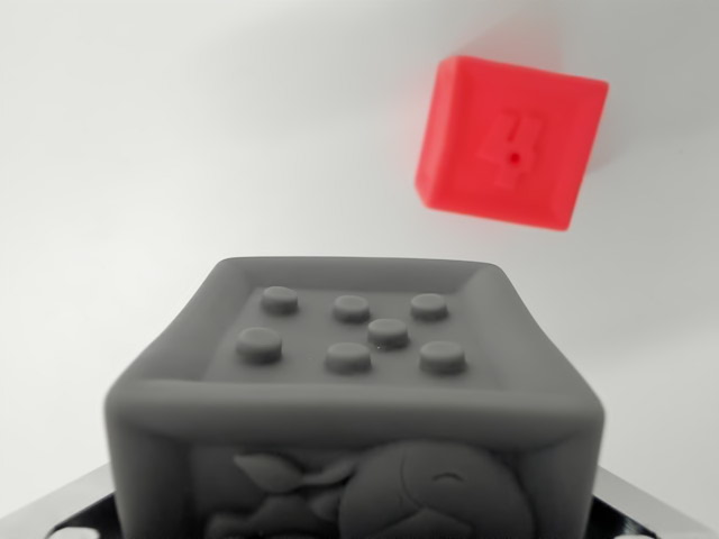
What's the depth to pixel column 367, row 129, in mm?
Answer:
Roughly 245 mm.
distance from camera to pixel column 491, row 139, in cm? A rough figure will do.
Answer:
About 20 cm from the camera.
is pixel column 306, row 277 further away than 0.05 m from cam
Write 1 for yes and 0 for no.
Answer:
1
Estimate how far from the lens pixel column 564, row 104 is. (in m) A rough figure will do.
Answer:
Looks like 0.19 m.
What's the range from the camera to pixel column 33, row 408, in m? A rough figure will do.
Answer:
0.29 m from the camera.
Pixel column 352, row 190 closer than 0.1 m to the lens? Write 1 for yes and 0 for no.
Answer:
0
